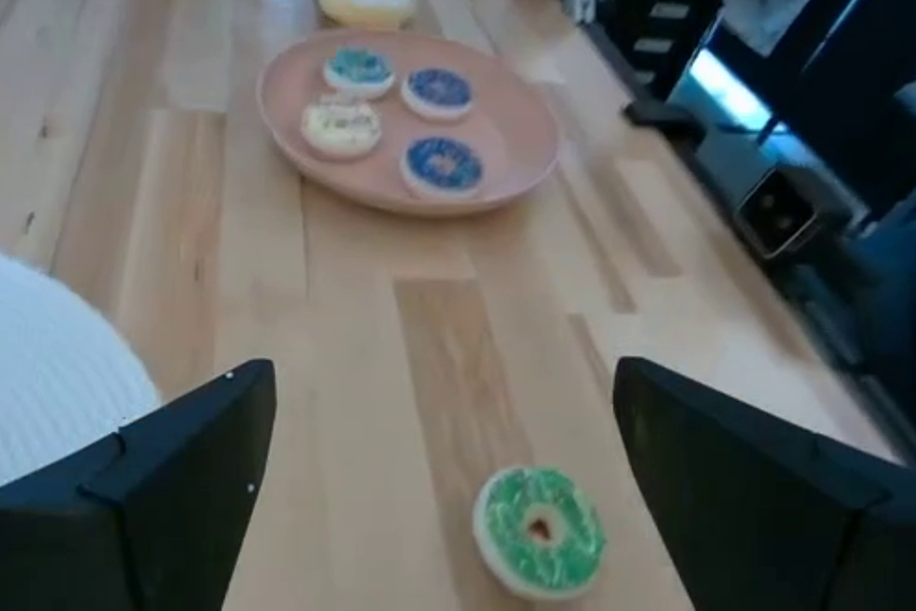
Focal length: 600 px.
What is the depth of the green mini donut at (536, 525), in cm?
21.7
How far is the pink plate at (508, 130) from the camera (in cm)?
36.8
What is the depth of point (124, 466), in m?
0.066
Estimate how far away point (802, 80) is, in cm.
226.7
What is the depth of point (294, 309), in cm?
28.5
